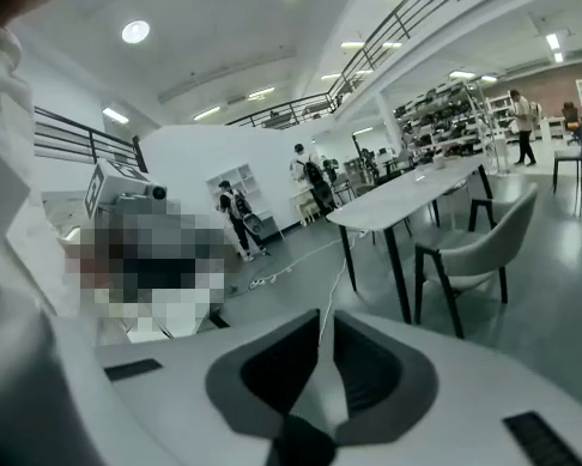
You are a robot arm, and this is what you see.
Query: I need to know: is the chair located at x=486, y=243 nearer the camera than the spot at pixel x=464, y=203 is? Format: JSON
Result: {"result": true}
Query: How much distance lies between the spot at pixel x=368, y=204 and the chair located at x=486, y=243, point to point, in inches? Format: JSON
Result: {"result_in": 28.1}
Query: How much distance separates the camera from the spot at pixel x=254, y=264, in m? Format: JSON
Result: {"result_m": 3.253}
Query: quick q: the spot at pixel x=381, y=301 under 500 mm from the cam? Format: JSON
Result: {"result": false}
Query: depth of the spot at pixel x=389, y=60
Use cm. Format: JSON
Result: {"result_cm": 230.7}
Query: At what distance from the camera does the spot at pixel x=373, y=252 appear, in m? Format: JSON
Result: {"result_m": 1.833}
